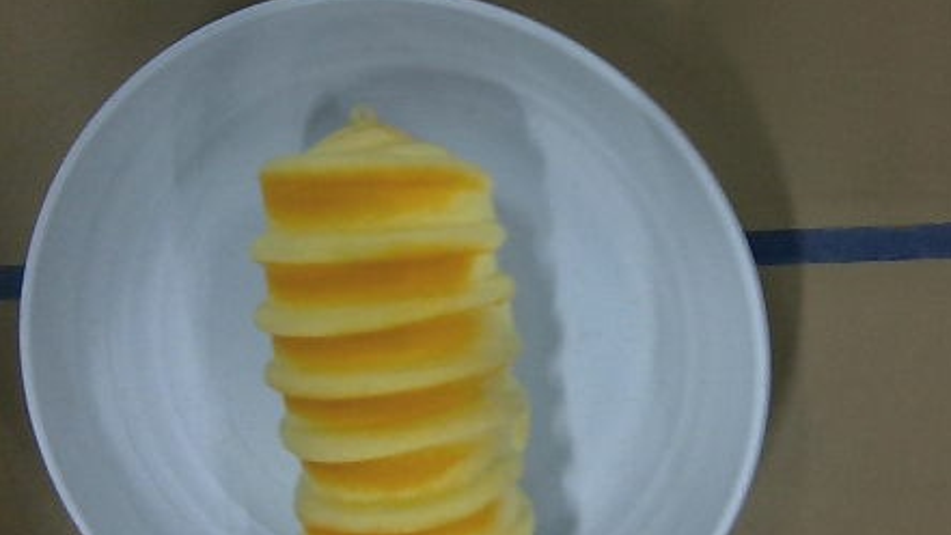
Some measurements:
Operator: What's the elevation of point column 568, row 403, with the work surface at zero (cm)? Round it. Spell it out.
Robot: Zero centimetres
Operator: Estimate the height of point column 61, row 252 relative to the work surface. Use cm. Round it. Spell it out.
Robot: Two centimetres
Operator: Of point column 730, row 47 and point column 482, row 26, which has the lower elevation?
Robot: Point column 730, row 47
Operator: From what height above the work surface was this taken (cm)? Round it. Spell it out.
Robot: Twenty-seven centimetres
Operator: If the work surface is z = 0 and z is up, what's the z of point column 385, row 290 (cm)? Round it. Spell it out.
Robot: Four centimetres
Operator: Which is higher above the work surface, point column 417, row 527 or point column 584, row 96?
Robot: Point column 417, row 527
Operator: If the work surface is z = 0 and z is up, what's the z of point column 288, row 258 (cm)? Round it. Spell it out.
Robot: Five centimetres
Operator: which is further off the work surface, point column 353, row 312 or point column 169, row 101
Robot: Point column 353, row 312
